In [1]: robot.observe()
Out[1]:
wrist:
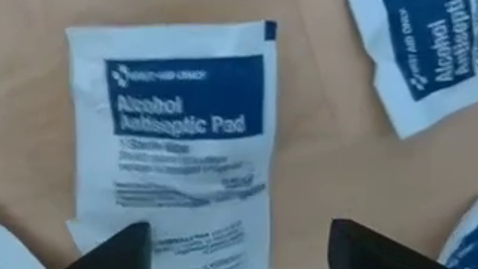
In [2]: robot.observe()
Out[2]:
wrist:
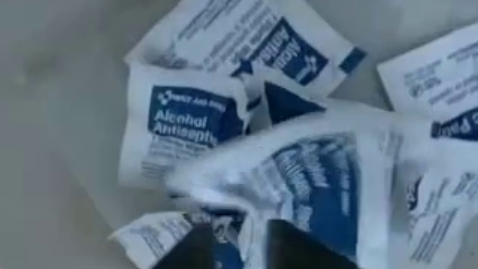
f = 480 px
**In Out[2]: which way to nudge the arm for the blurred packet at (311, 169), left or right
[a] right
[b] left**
[a]

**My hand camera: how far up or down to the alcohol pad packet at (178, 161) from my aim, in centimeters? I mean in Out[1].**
1.4 centimetres up

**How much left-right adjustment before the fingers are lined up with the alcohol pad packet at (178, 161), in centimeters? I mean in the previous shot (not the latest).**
1.4 centimetres to the left

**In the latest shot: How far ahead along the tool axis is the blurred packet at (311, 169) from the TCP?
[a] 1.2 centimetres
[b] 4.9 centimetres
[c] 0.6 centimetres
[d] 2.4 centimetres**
[d]

